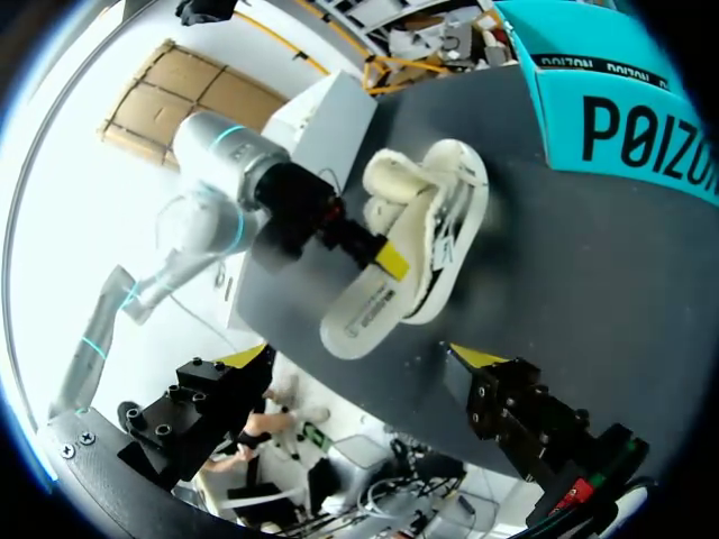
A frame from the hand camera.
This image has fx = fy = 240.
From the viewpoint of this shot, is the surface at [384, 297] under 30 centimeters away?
yes
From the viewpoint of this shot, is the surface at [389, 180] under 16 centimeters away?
no
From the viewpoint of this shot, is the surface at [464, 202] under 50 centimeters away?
yes
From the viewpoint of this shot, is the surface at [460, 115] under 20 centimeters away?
no
